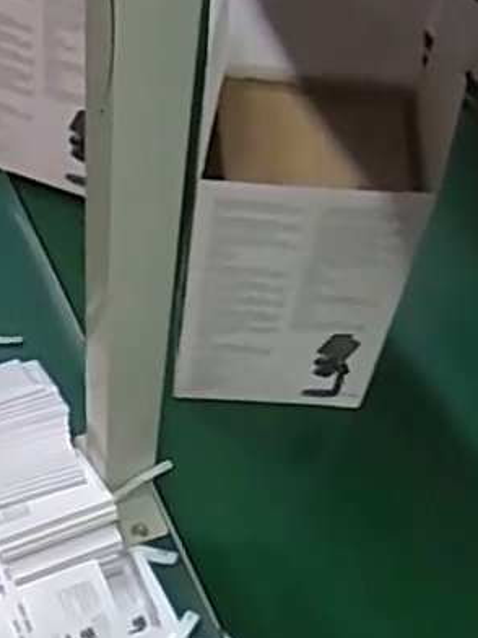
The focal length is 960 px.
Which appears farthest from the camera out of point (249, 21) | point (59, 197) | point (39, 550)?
point (59, 197)

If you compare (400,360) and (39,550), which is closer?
(39,550)

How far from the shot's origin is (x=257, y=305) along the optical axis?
0.668m

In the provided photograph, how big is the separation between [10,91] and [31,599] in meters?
0.440

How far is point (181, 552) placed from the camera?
2.156ft

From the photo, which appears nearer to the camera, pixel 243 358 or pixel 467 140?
pixel 243 358

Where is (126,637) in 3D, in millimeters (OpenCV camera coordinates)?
(-71, 201, 591)

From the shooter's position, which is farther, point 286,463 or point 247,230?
point 286,463

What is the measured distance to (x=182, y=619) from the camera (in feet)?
2.022

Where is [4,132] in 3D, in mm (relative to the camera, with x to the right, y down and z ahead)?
(-206, -163, 847)

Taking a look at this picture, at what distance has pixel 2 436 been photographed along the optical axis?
0.656m

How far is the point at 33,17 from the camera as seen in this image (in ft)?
2.508

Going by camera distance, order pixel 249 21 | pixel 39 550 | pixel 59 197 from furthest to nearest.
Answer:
pixel 59 197 > pixel 249 21 > pixel 39 550

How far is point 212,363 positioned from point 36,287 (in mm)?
291

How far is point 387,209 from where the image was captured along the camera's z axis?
0.601 metres

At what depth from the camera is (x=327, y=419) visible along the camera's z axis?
899 millimetres

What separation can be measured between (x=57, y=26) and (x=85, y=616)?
1.476 feet

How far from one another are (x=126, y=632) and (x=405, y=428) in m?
0.403

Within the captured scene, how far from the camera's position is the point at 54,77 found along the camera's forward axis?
2.610 feet

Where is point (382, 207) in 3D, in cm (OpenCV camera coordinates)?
(8.8, -6.8, 60.0)

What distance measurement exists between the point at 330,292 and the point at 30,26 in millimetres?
332

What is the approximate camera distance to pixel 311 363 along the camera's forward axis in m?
0.719

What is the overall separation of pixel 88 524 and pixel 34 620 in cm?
7.0
